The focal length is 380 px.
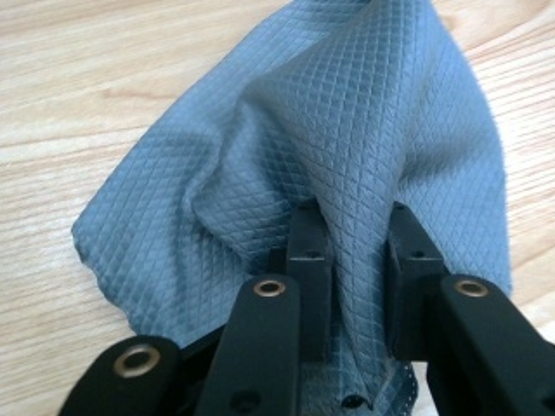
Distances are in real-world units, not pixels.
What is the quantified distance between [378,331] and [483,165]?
64 mm

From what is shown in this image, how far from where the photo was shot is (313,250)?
78 millimetres

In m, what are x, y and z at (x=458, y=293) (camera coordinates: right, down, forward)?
(0.033, 0.016, 0.066)

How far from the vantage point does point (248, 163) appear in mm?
102

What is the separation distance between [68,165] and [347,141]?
0.323 ft

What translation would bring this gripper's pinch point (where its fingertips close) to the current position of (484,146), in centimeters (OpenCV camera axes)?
(4.5, -2.7, 0.0)

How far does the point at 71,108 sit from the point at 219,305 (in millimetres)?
94

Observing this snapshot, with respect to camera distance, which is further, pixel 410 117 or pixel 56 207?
pixel 56 207

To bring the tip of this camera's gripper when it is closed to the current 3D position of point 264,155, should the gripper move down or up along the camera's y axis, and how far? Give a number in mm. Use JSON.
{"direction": "up", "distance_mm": 22}

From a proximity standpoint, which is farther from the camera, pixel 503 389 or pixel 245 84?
pixel 245 84

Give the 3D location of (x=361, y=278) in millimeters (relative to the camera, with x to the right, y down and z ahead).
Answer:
(19, 16, 82)

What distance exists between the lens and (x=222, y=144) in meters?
0.112

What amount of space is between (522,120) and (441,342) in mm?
108

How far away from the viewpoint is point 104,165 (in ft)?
0.435

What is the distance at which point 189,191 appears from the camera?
109 mm

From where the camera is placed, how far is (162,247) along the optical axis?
0.102m

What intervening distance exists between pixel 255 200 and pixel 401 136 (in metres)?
0.040

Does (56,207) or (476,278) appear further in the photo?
(56,207)

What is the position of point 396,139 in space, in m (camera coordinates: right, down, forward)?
(0.027, -0.016, 0.085)

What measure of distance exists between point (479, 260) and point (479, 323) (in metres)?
0.043

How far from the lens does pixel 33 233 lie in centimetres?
12.5

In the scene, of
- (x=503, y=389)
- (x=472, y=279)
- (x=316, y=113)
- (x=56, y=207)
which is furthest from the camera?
(x=56, y=207)

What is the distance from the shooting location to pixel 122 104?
0.463ft

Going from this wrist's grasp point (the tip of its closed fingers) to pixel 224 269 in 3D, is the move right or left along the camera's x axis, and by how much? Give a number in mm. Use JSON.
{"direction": "left", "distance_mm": 34}

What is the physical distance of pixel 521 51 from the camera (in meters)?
0.146

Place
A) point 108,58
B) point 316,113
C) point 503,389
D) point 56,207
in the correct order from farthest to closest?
point 108,58 → point 56,207 → point 316,113 → point 503,389

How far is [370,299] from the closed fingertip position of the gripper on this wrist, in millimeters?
33
